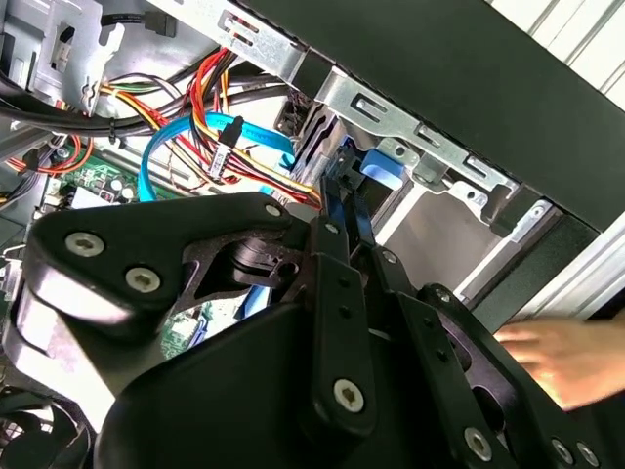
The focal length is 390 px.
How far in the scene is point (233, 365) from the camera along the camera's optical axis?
0.068 metres

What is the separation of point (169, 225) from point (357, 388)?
5.2cm

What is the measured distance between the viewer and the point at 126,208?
0.272ft

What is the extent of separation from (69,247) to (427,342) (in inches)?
2.94

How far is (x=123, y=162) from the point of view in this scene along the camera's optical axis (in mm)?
298

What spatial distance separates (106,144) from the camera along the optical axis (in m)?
0.289

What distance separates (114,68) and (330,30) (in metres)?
0.220

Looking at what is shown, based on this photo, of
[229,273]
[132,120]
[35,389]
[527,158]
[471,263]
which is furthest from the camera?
[35,389]

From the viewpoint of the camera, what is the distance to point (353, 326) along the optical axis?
0.080 meters

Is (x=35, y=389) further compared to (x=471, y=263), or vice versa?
(x=35, y=389)

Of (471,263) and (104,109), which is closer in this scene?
(471,263)

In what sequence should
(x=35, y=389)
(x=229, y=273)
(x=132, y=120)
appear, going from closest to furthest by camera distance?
(x=229, y=273)
(x=132, y=120)
(x=35, y=389)

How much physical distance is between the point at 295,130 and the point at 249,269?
166mm

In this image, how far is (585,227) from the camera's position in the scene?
0.147 metres

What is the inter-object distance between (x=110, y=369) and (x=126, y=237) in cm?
2.5

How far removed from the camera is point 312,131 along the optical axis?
217mm

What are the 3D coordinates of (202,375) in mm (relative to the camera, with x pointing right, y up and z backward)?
(-18, -24, -64)

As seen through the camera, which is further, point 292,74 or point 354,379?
point 292,74

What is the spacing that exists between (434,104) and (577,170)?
2.35 inches

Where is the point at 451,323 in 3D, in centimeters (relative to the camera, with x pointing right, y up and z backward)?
(4.0, -2.6, -11.1)

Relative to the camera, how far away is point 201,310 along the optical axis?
0.363 meters

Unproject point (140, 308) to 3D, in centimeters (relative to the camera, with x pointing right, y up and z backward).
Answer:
(-2.9, -1.3, -6.6)

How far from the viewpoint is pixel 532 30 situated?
0.273 m
